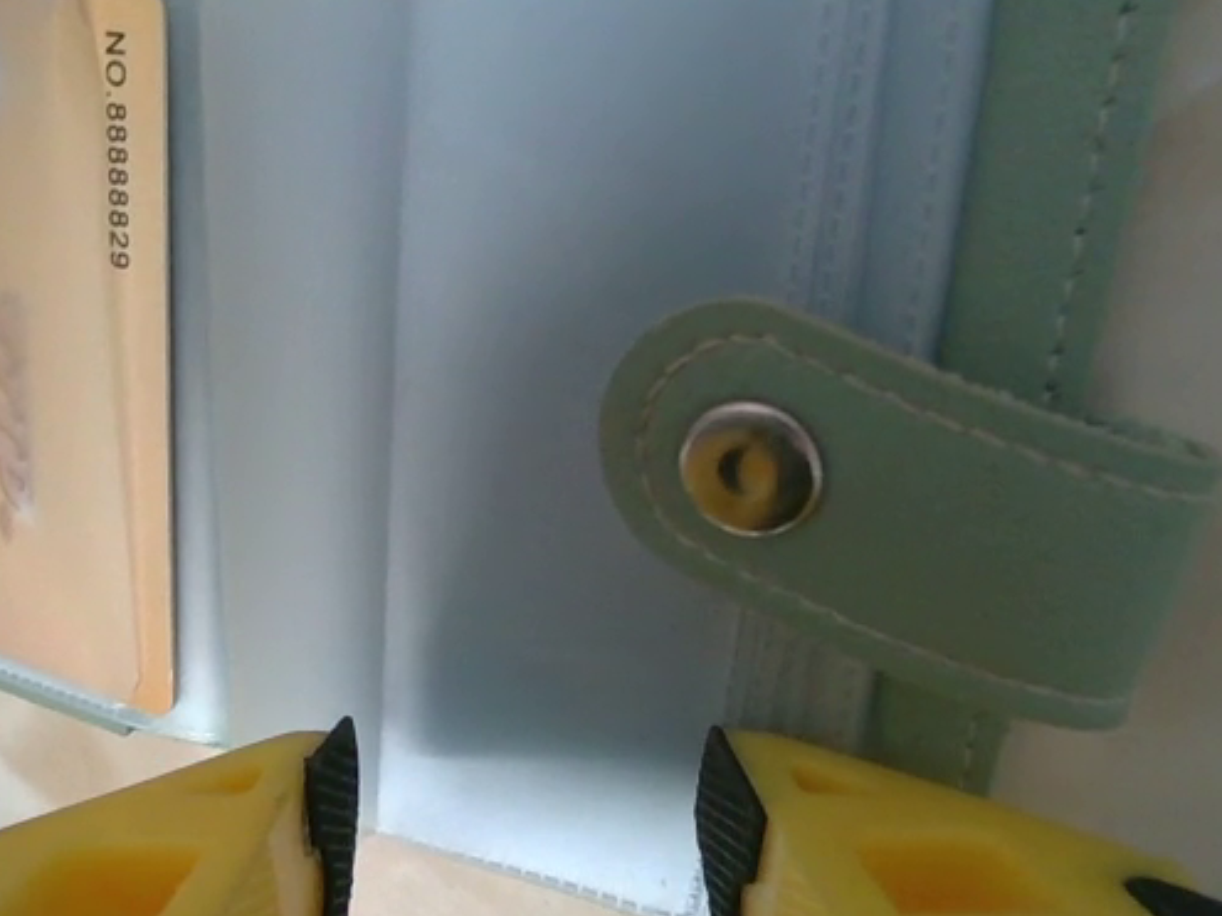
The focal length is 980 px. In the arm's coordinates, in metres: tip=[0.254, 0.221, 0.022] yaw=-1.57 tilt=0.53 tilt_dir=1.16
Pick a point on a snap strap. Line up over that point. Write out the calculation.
Snap strap: pixel (892, 480)
Spot straight below the gripper: (556, 747)
Error right in the picture ≈ 0.030 m
Error up in the picture ≈ 0.034 m
Picture right, in the arm's axes = (cos(yaw), sin(yaw)) = (cos(-1.57), sin(-1.57)) = (0.001, -1.000)
Picture up, in the arm's axes = (-sin(yaw), cos(yaw)) = (1.000, 0.001)
Move = error right × picture right + error up × picture up = 0.030 × (0.001, -1.000) + 0.034 × (1.000, 0.001) = (0.034, -0.030) m
New position = tip + move = (0.254, 0.221) + (0.034, -0.030) = (0.288, 0.191) m
Length of the move = √(0.034² + (-0.030)²) = 0.045 m
Lined up before the move (within 0.02 m)? 0.045 ≥ 0.02, so no
